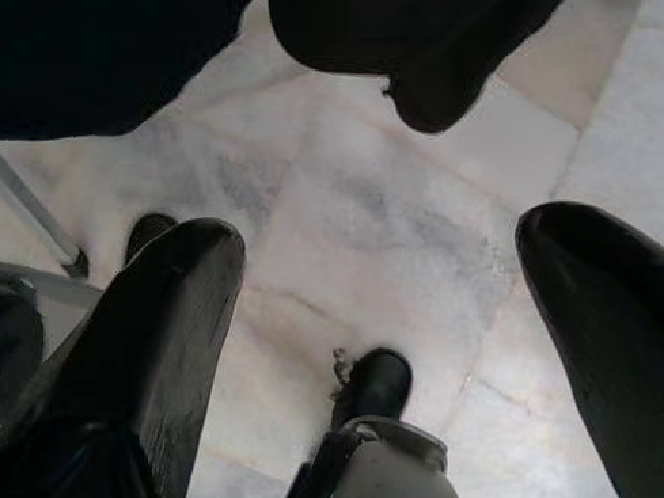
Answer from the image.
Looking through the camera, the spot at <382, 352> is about 63.5 centimetres away.
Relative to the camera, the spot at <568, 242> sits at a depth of 8.8 centimetres.
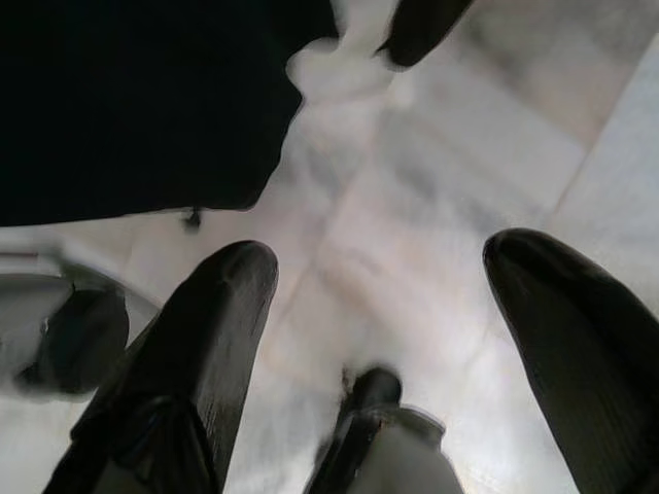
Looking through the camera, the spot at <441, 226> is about 62.3 centimetres away.
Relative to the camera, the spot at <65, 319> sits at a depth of 33.3 centimetres.
